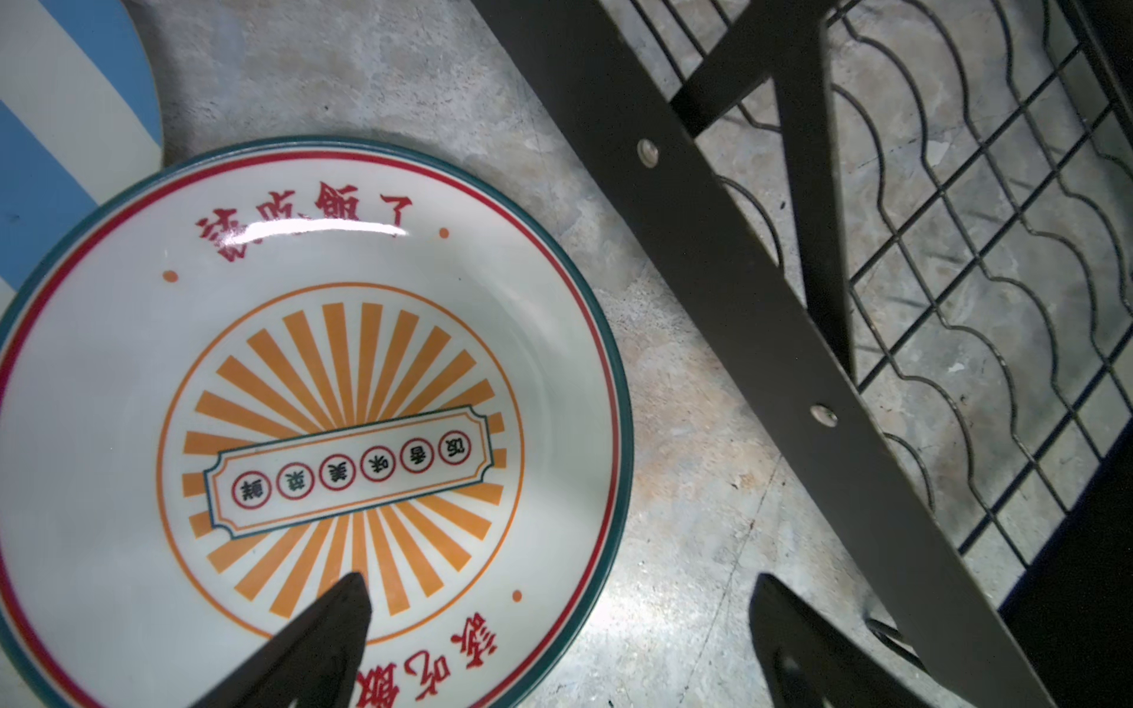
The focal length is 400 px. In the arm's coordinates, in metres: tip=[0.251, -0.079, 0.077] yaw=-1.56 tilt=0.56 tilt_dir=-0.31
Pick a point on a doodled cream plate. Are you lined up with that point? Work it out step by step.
Doodled cream plate: pixel (313, 382)
Spot straight below the gripper: (522, 509)
Offset right in the picture ~ -0.078 m
Offset up in the picture ~ 0.048 m
Picture right, in the arm's axes = (cos(yaw), sin(yaw)) = (cos(-1.56), sin(-1.56)) = (0.011, -1.000)
Picture up, in the arm's axes = (-sin(yaw), cos(yaw)) = (1.000, 0.011)
Move = offset right * picture right + offset up * picture up = -0.078 * (0.011, -1.000) + 0.048 * (1.000, 0.011) = (0.047, 0.079) m
Goal = tip + move = (0.251, -0.079) + (0.047, 0.079) = (0.298, 0.000) m
Distance to move = sqrt(0.047**2 + 0.079**2) = 0.092 m
Lined up (within 0.02 m)? 0.092 >= 0.02, so no
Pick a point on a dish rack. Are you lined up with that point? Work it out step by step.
Dish rack: pixel (903, 138)
Spot straight below the gripper: (522, 509)
Offset right in the picture ~ 0.195 m
Offset up in the picture ~ 0.166 m
Picture right, in the arm's axes = (cos(yaw), sin(yaw)) = (cos(-1.56), sin(-1.56)) = (0.011, -1.000)
Picture up, in the arm's axes = (-sin(yaw), cos(yaw)) = (1.000, 0.011)
Move = offset right * picture right + offset up * picture up = 0.195 * (0.011, -1.000) + 0.166 * (1.000, 0.011) = (0.168, -0.193) m
Goal = tip + move = (0.251, -0.079) + (0.168, -0.193) = (0.419, -0.272) m
Distance to move = sqrt(0.168**2 + (-0.193)**2) = 0.256 m
Lined up (within 0.02 m)? 0.256 >= 0.02, so no
